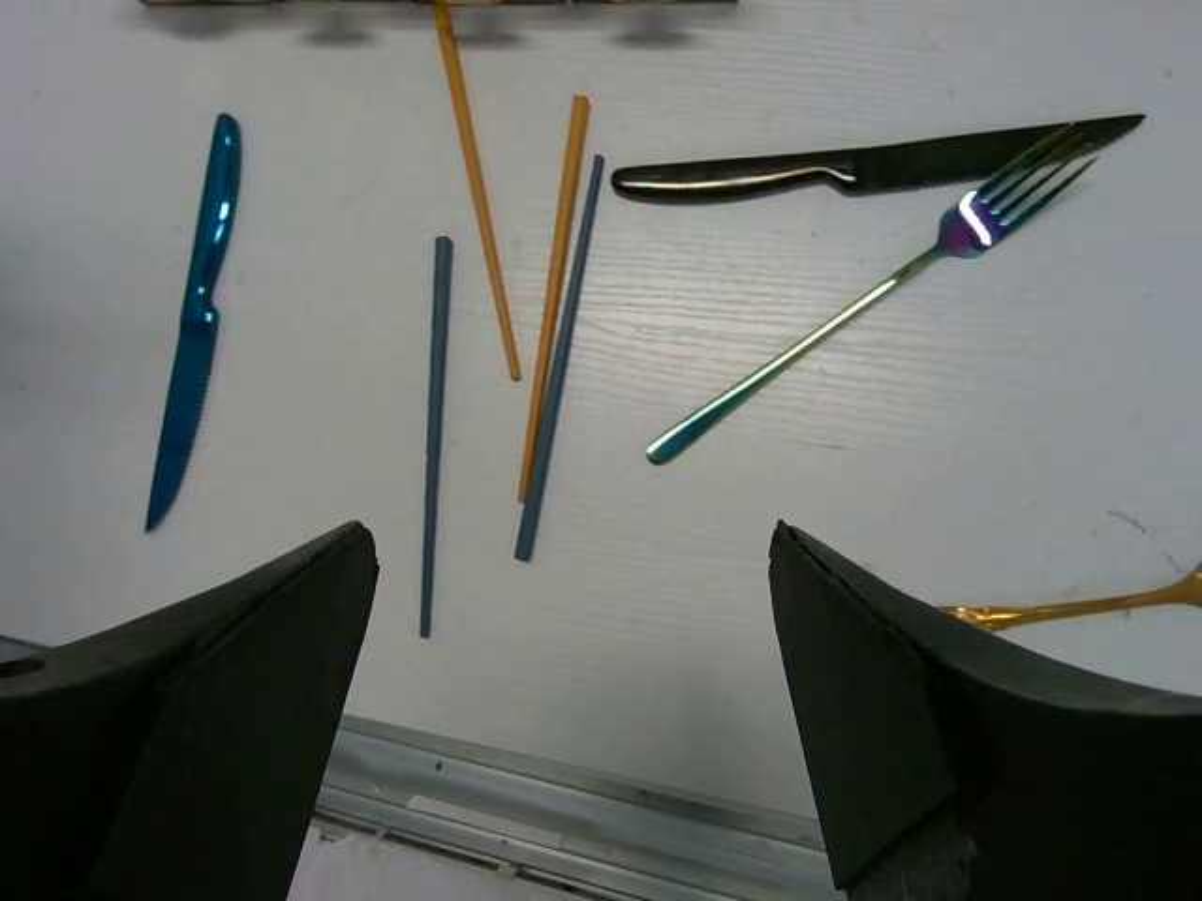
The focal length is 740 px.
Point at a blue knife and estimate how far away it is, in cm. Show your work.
Position in the image: (194, 320)
Endpoints: (166, 514), (234, 120)
Apparent size = √((234 − 166)² + (514 − 120)²) = 400 px
Actual size ≈ 20.5 cm
Depth = focal length × actual size ÷ apparent size = 740 × 20.5 ÷ 400 = 37.9 cm
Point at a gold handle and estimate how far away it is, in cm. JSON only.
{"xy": [1071, 603], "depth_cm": 29.1}
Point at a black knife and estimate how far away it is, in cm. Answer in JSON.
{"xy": [864, 169], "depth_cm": 31.3}
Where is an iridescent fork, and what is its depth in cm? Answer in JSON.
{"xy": [827, 329], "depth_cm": 31.3}
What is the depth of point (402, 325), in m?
0.353
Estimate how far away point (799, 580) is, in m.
0.128
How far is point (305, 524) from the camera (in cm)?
35.8
